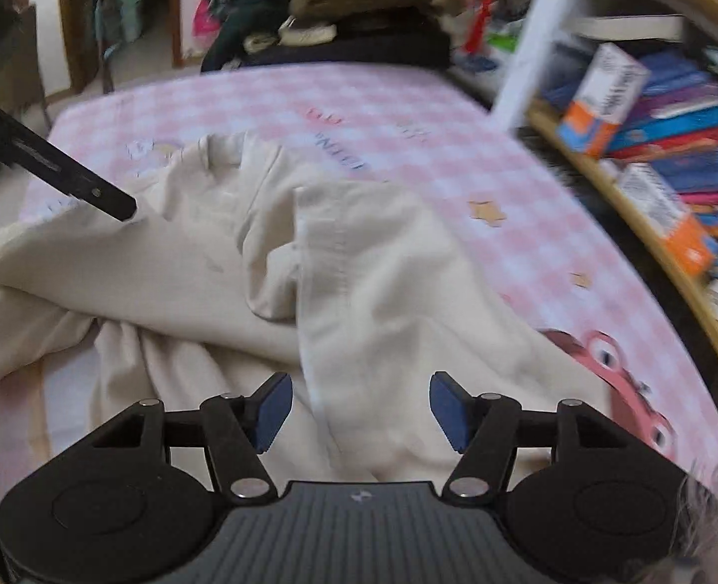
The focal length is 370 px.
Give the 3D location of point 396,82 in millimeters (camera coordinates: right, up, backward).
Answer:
(52, 287, -454)

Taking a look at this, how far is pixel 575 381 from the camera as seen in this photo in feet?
0.621

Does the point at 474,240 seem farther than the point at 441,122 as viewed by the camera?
No

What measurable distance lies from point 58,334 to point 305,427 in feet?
0.513

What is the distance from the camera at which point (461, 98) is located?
18.44 inches

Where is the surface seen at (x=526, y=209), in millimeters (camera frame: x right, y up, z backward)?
(161, 80, -328)

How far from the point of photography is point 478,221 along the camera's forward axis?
0.978 feet

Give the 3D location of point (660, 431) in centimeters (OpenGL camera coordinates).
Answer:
(24.2, -11.1, -21.1)

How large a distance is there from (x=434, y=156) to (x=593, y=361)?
0.236 meters

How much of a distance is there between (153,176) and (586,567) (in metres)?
0.325

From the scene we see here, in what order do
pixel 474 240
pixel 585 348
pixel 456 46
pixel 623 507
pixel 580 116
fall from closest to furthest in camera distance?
1. pixel 623 507
2. pixel 585 348
3. pixel 474 240
4. pixel 580 116
5. pixel 456 46

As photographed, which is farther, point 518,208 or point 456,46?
point 456,46

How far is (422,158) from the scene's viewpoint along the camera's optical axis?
340 millimetres

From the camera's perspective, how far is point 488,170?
0.354 metres

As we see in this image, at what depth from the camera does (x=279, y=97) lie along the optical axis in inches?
14.47

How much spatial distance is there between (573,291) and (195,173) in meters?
0.320

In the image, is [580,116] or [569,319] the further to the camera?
[580,116]

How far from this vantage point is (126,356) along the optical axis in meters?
0.162

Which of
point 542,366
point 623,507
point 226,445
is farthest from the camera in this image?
point 542,366

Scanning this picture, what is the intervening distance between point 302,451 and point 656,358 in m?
0.309

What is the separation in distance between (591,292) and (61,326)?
392mm

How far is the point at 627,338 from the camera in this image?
0.849ft

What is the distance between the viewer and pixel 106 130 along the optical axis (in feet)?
0.950
